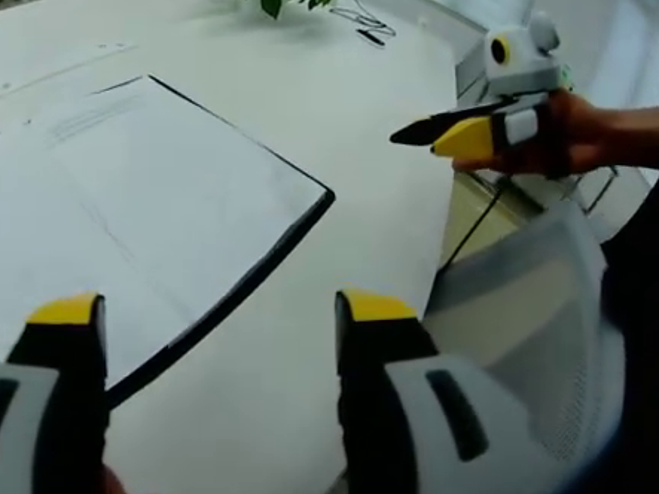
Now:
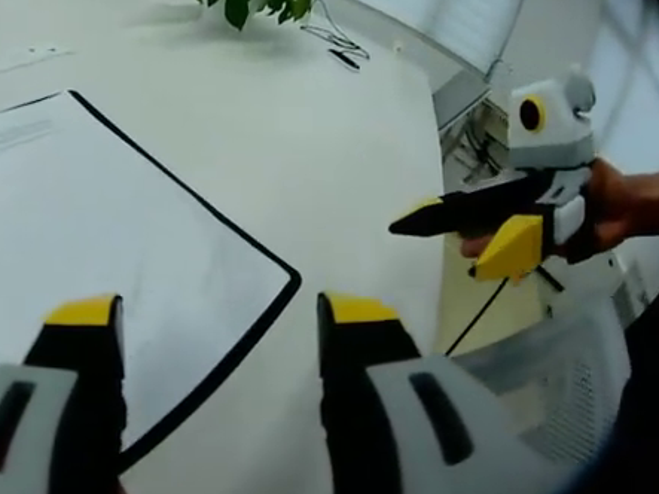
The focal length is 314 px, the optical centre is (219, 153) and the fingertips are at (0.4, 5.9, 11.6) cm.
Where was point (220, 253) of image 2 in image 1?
[278, 176]
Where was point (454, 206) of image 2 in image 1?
[440, 122]
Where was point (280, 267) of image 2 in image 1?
[319, 185]
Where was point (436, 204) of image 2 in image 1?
[425, 120]
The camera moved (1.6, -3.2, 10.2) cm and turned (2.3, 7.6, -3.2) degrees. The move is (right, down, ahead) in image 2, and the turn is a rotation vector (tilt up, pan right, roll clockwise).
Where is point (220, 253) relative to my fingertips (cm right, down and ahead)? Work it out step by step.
Same point in image 1: (278, 176)
Lens distortion: small
Corrected for the turn = (278, 176) rotated by (-2.3, -7.6, 3.2) degrees = (234, 190)
Shift in y = 190 - 253 = -63 px
Pixels from centre = 190 - 153 = 37 px
Depth = (focal length * move down - pixels from centre * move ahead) / shift = (314 * (-3.2) - 37 * 10.2) / (-63) = (-1004.8 - 377.4) / (-63) = -1382.2 / (-63) = 21.9 cm
Right of the camera ≈ 0.1 cm
Down from the camera ≈ 7.3 cm
Offset = (right, down, depth) - fingertips = (0.1, 7.3, 21.9) - (0.4, 5.9, 11.6) = (-0.3, 1.4, 10.3) cm
Between the fingers? no
